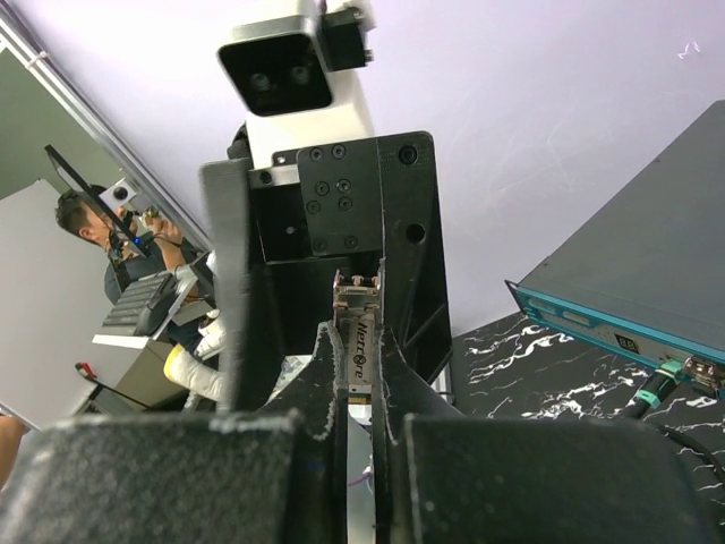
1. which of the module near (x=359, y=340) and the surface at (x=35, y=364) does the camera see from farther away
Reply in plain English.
The surface at (x=35, y=364) is further.
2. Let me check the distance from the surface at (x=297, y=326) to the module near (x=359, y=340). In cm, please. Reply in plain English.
Best guess: 9.0 centimetres.
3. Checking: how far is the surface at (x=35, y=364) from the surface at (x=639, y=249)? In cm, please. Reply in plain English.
I'd say 263.3 centimetres.
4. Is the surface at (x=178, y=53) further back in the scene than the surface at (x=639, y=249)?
yes
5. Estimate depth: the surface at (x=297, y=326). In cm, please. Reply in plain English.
22.1 centimetres.
